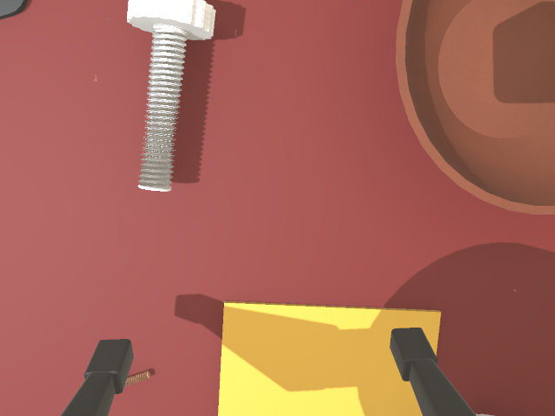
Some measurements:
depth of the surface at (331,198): 187 millimetres.
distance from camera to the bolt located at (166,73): 160 millimetres.
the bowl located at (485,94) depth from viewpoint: 182 millimetres.
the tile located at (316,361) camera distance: 194 millimetres.
